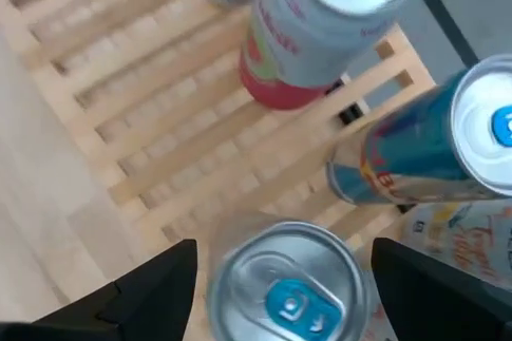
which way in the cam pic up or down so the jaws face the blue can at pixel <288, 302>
In this camera frame, the fingers aim at the blue can at pixel <288, 302> once they move down.
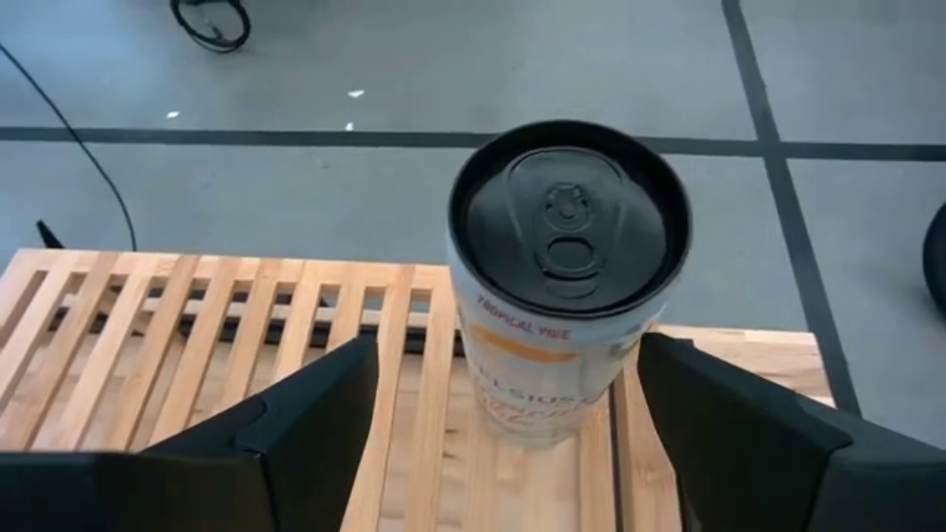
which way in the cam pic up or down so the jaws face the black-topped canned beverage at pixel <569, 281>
In this camera frame, the fingers aim at the black-topped canned beverage at pixel <569, 281> once they move up.
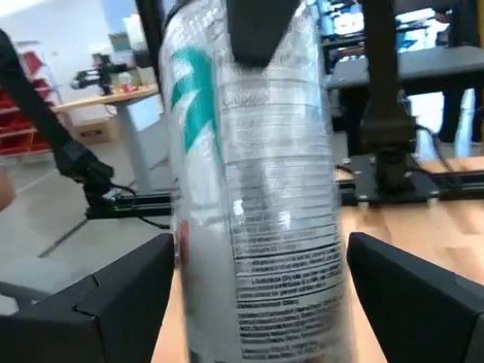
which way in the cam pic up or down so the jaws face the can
In this camera frame, the fingers aim at the can once they move up.
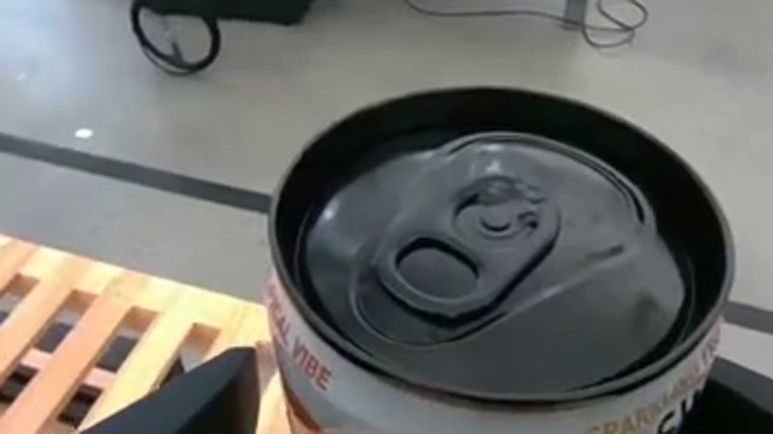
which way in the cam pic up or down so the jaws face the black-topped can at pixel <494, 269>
In this camera frame, the fingers aim at the black-topped can at pixel <494, 269> once they move up.
